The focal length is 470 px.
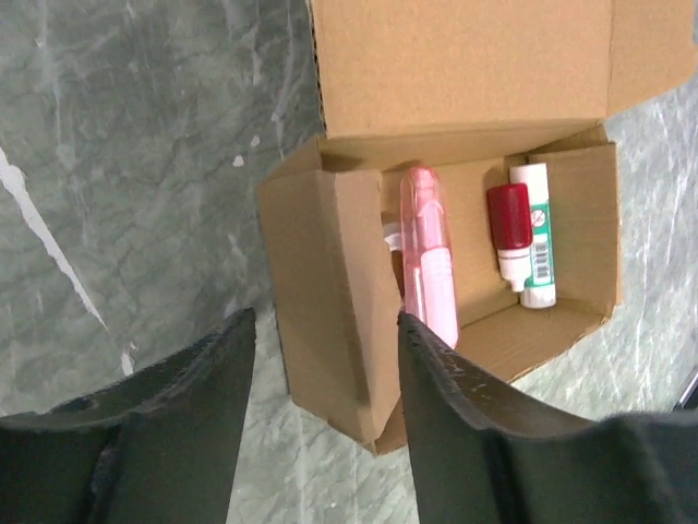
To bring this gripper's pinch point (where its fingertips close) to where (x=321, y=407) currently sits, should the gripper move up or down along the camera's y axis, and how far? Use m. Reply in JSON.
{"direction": "down", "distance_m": 0.035}

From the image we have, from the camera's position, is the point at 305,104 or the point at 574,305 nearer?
the point at 305,104

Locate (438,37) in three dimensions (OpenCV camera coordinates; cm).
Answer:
(3.2, -7.9, 16.5)

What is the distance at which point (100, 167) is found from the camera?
0.499ft

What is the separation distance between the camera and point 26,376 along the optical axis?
14.3cm

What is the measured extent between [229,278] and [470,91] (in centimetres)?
11.5

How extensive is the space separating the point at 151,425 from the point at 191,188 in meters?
0.11

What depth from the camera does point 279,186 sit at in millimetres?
164

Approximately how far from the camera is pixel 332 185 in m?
0.14

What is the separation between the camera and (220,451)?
11.2cm

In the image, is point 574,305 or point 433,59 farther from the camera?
point 574,305

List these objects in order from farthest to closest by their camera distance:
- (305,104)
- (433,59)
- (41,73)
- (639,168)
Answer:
(639,168) > (305,104) > (433,59) > (41,73)

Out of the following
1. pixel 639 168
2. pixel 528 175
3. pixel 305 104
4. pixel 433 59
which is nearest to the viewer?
pixel 433 59

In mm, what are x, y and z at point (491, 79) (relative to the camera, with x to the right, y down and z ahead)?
(55, -71, 183)

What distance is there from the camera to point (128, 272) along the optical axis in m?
0.16

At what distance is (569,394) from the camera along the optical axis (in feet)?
1.08

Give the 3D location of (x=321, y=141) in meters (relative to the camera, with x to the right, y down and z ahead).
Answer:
(-0.009, -0.038, 0.147)

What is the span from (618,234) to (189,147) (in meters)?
0.22

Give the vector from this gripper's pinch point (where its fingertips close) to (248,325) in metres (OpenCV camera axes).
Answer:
(-0.023, 0.001, -0.009)

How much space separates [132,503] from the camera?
6.6 cm

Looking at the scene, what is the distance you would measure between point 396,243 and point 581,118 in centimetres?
10.8

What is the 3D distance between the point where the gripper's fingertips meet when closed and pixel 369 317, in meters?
0.02

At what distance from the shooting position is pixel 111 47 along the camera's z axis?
152 millimetres

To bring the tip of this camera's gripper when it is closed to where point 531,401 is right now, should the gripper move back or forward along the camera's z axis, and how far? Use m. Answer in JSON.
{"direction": "back", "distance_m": 0.069}

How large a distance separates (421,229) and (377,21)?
88 millimetres

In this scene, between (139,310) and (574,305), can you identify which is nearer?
(139,310)

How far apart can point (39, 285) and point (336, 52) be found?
0.12 m
